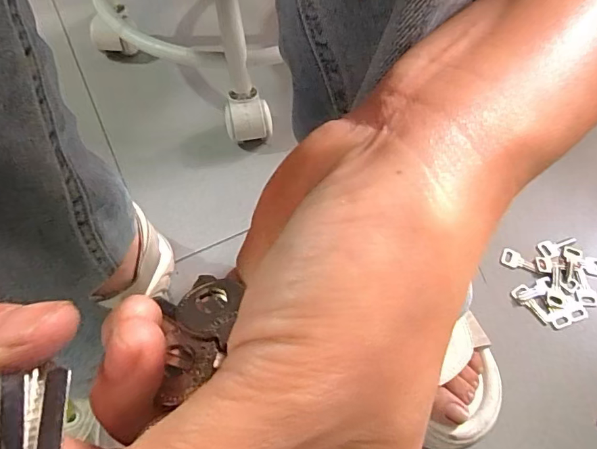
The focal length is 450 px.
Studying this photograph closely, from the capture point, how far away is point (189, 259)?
450mm

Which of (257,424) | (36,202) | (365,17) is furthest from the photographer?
(36,202)

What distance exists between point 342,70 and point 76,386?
0.638ft

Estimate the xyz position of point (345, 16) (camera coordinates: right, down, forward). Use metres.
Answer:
(0.019, -0.082, 0.175)

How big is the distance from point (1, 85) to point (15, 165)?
0.126ft

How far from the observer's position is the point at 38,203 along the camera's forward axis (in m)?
0.244

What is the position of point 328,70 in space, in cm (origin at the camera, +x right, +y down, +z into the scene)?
(1.5, -7.1, 20.5)

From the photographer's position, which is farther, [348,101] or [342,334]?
[348,101]

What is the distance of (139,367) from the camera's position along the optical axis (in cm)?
9.7

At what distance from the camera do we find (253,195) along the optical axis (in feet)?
1.587

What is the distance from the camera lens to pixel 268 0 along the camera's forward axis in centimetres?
65.2

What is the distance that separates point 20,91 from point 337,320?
0.187 meters

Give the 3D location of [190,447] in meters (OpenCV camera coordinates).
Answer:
(-0.017, 0.036, 0.076)

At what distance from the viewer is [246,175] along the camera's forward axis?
1.646 feet

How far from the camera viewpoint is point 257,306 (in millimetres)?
84

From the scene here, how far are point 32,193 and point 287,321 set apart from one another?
0.205m

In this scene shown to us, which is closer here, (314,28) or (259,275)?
(259,275)

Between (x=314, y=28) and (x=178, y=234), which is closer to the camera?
(x=314, y=28)

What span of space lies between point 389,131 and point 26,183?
200 millimetres

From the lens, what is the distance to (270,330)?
0.080 metres

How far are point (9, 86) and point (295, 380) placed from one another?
18.4 centimetres

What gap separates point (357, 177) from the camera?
87mm

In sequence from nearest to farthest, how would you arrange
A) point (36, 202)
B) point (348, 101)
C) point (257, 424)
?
point (257, 424) → point (348, 101) → point (36, 202)
